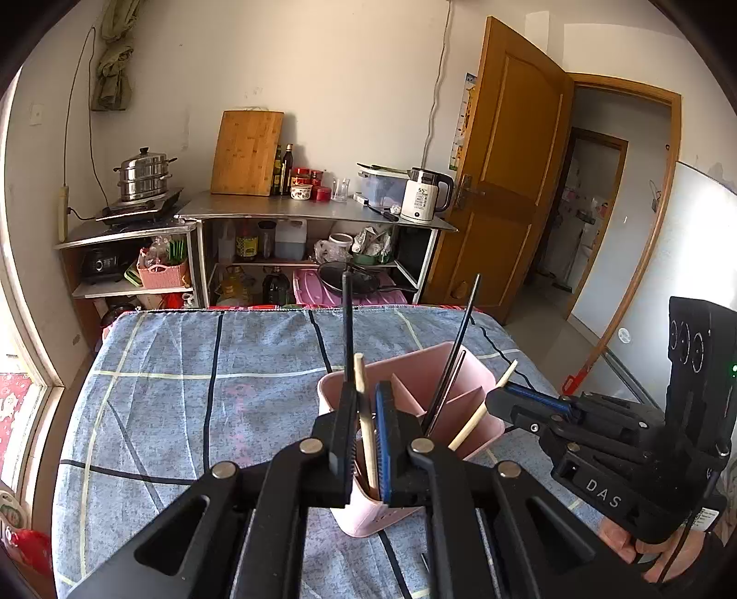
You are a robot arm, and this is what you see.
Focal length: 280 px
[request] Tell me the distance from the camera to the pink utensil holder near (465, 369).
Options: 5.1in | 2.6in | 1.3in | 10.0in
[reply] 10.0in
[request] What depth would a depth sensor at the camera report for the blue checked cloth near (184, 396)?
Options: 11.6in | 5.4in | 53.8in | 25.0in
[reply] 11.6in
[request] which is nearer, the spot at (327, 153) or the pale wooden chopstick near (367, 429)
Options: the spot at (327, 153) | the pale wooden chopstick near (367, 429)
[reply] the pale wooden chopstick near (367, 429)
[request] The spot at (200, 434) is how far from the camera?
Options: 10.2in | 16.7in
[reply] 10.2in
